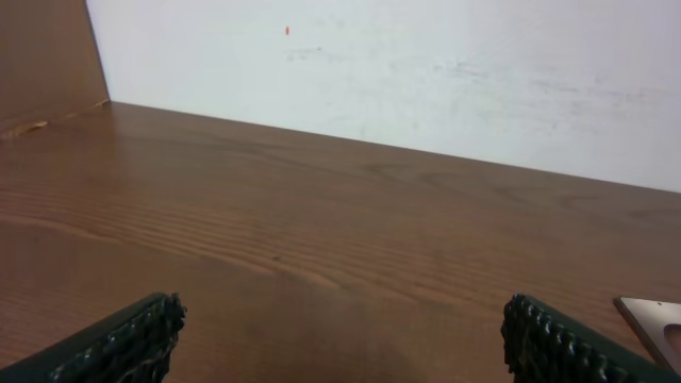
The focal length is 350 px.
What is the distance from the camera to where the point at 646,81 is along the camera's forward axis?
50.5 cm

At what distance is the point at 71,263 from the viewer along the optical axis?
311mm

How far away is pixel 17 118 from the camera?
1.645 feet

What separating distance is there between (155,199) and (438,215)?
0.346m

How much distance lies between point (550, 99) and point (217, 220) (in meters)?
0.519

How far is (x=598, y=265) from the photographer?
391 mm

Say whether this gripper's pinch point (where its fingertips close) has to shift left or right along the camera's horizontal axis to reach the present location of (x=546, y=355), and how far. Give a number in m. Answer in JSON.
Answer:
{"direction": "right", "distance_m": 0.048}

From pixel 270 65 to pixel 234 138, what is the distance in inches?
5.39

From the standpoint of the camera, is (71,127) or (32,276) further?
(71,127)

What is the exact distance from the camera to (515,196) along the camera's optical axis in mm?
510

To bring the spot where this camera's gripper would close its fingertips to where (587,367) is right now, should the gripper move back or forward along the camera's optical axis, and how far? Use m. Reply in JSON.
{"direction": "back", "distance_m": 0.029}

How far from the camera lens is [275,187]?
0.457 metres

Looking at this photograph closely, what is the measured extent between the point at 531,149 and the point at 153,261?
0.574 m

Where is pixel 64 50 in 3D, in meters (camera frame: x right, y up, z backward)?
(-0.447, 0.226, -0.547)

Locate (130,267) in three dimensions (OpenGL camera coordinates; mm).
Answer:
(-195, -69, -313)

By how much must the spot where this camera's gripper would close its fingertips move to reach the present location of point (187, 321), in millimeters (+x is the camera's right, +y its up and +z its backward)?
(-123, -70, -177)

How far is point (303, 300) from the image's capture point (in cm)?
30.3

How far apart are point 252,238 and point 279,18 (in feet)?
1.196

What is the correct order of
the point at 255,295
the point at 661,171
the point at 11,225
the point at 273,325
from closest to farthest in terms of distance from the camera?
the point at 273,325, the point at 255,295, the point at 11,225, the point at 661,171

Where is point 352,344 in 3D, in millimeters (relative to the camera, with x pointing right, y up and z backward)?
(7, -121, -273)

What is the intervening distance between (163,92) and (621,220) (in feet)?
2.530

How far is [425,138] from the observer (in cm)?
59.7

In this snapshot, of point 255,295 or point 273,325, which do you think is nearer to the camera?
point 273,325

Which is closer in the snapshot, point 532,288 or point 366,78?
point 532,288

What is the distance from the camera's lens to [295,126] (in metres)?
0.621

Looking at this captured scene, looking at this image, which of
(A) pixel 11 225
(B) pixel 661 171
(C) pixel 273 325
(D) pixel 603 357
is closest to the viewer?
(D) pixel 603 357

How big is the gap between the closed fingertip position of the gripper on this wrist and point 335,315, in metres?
0.211
